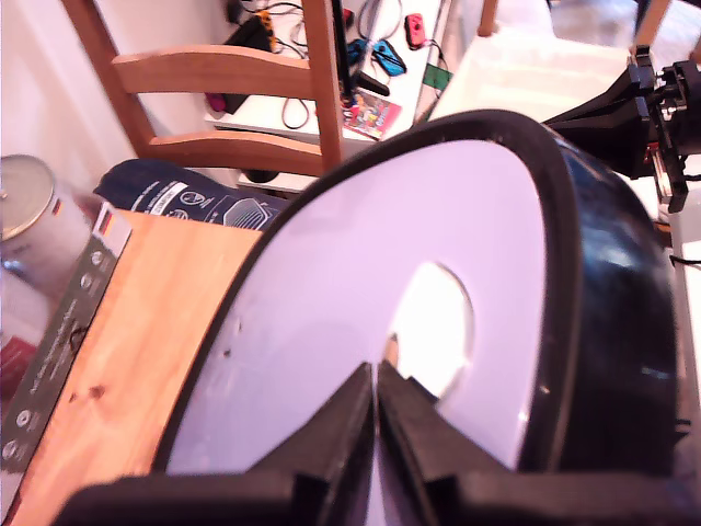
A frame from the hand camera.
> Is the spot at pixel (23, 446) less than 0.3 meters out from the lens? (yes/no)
No
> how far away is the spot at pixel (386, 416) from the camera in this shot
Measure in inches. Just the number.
4.2
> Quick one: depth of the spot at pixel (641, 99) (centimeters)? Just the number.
38.8
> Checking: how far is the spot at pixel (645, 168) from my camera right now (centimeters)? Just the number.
39.6
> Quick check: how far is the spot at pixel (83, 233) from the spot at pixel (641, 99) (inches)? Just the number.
20.5
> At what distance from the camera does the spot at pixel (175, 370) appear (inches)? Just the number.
19.6
